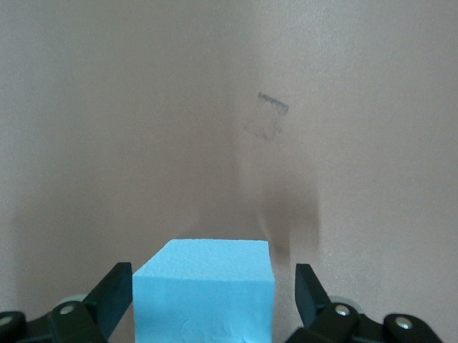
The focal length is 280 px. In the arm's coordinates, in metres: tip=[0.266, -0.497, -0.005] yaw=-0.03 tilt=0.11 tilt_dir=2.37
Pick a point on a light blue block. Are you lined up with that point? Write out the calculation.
Light blue block: pixel (204, 291)
Spot straight below the gripper: (213, 279)
Gap right in the image ≈ 0.004 m
Gap up in the image ≈ 0.017 m, after correcting for the viewing angle (in raw pixels, the point is below the landing spot)
Image right, in the arm's axes = (cos(yaw), sin(yaw)) = (cos(-0.03), sin(-0.03)) = (1.000, -0.030)
Image up, in the arm's axes = (-sin(yaw), cos(yaw)) = (0.030, 1.000)
Move = gap right × image right + gap up × image up = 0.004 × (1.000, -0.030) + 0.017 × (0.030, 1.000) = (0.005, 0.017) m
New position = tip + move = (0.266, -0.497) + (0.005, 0.017) = (0.271, -0.480) m
Length of the move = √(0.005² + 0.017²) = 0.018 m
Lined up (within 0.02 m)? 0.018 < 0.02, so yes
